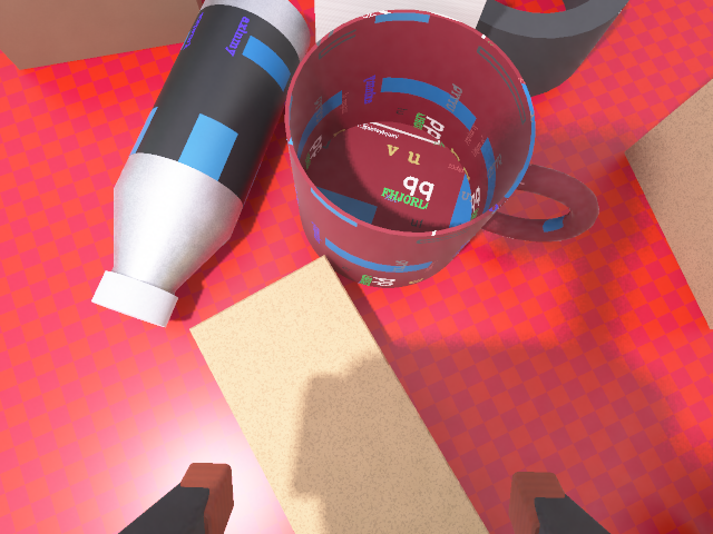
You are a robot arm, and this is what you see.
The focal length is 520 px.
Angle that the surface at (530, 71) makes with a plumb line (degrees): 0
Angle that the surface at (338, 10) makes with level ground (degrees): 90
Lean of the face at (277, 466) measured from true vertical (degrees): 90
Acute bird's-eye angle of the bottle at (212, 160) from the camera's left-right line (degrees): 72
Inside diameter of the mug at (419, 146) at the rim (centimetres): 8
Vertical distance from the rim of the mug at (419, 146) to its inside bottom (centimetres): 8
